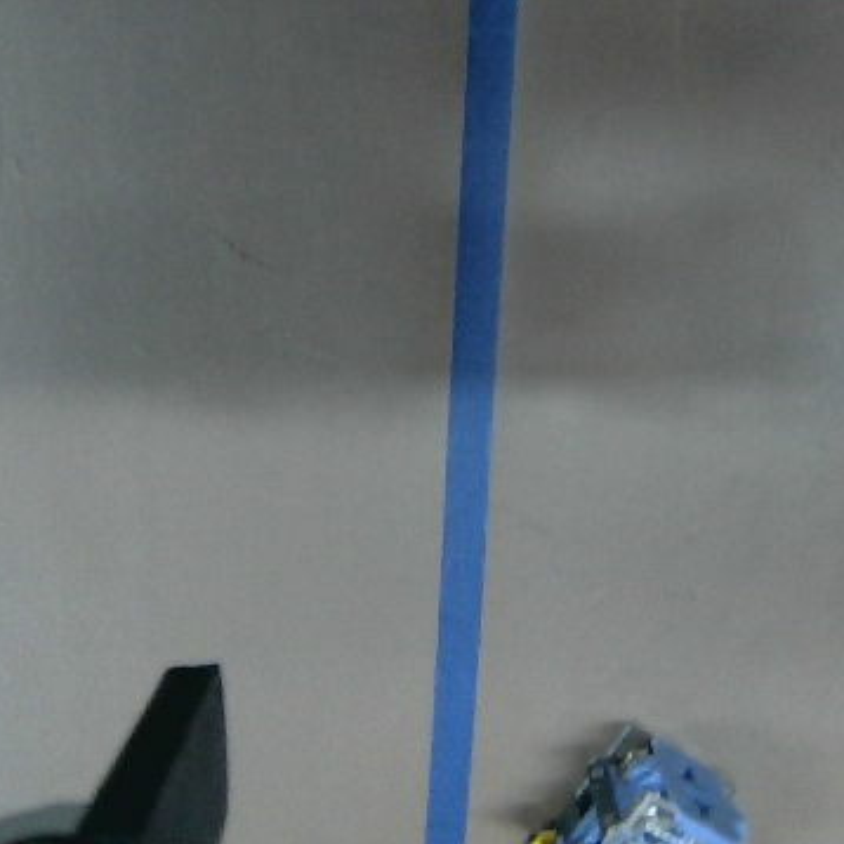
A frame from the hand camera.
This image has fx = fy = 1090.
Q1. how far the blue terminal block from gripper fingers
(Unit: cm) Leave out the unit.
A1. 10.3

